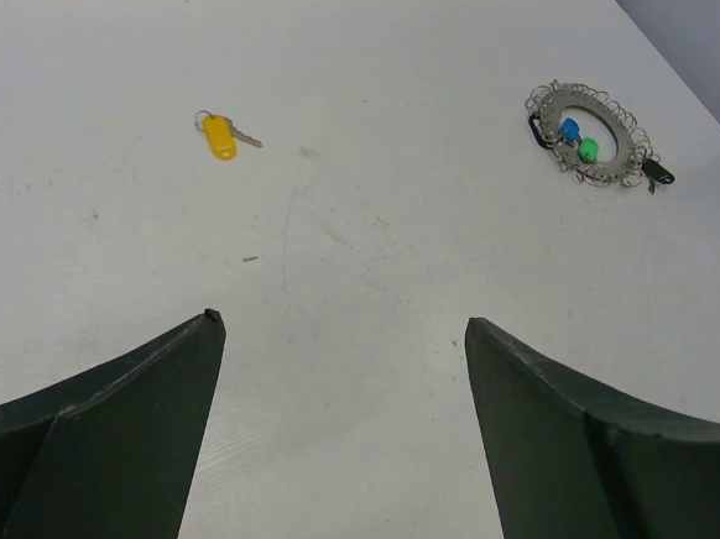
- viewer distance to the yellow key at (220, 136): 0.440m
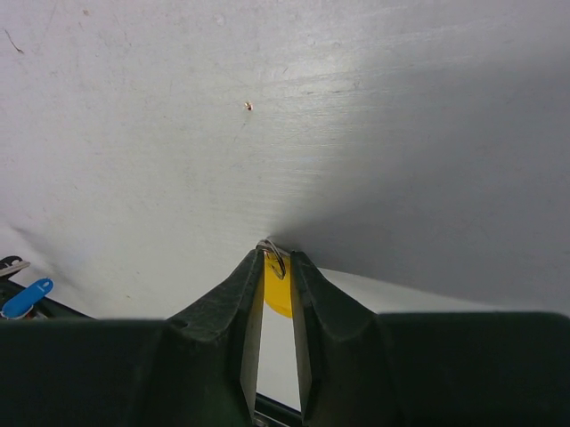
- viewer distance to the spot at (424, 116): 0.088m
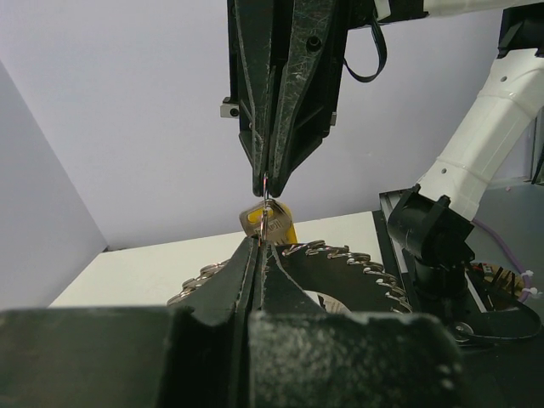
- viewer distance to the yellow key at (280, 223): 0.164m
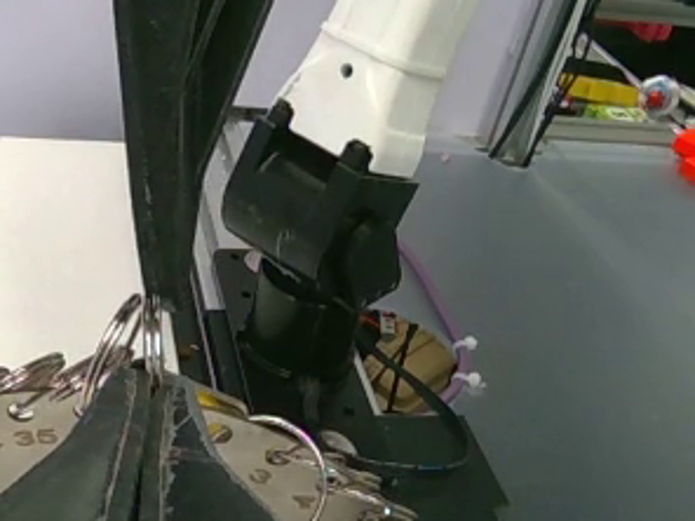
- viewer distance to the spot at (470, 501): 0.489m
